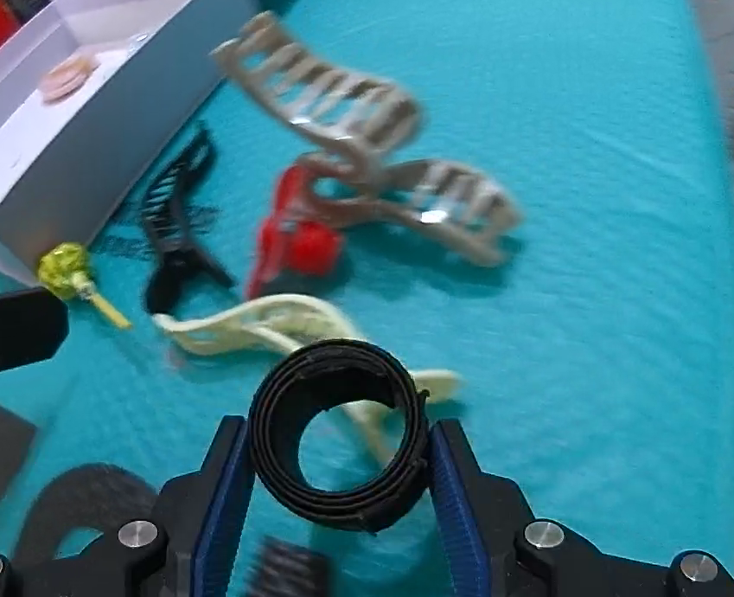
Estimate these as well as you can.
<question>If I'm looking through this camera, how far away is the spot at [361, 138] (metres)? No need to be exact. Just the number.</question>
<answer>0.17</answer>
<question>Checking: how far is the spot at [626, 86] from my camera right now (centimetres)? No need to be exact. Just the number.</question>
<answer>22</answer>
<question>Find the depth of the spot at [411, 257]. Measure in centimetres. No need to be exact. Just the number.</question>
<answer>20</answer>
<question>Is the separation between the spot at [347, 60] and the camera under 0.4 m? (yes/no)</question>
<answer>Yes</answer>
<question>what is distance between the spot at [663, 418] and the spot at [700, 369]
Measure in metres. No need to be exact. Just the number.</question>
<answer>0.02</answer>
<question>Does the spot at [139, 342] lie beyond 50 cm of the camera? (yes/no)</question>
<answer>No</answer>
